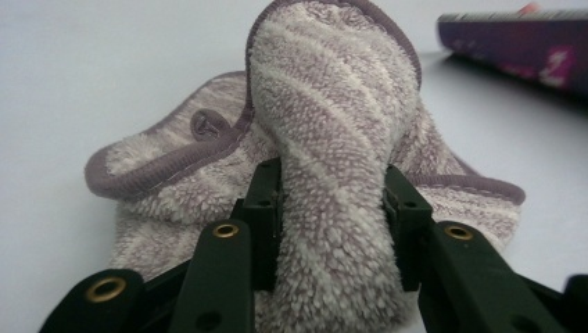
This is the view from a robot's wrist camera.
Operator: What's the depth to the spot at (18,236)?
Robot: 0.119 m.
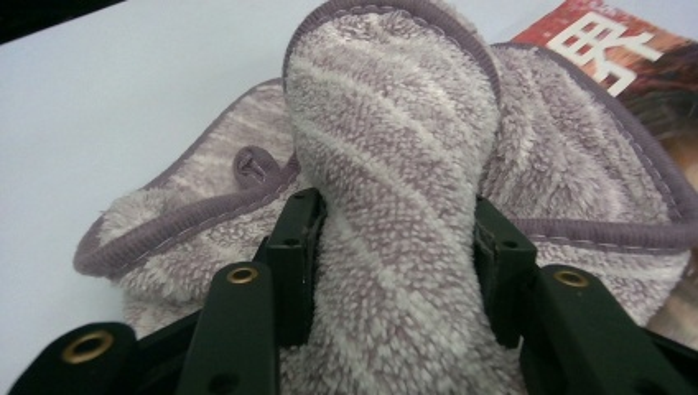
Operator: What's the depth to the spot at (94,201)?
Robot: 0.145 m.
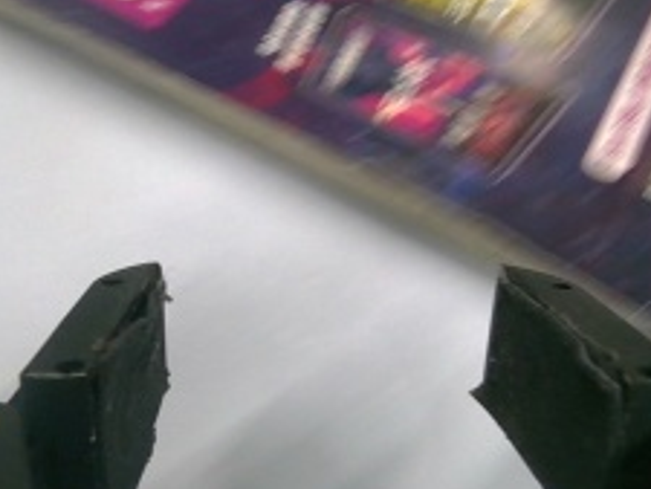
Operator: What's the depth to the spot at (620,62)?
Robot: 0.193 m.
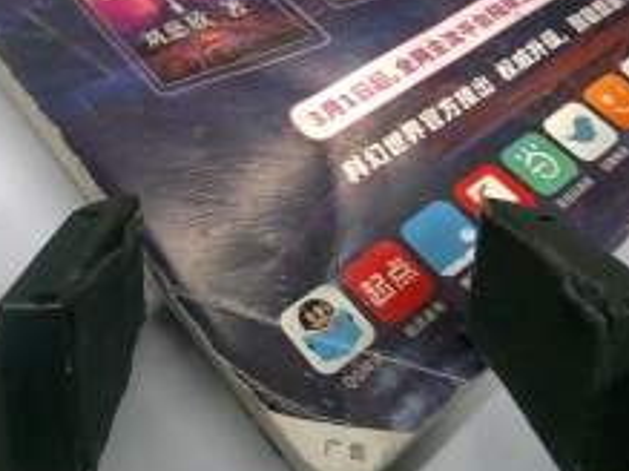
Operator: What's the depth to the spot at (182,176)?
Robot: 0.108 m.
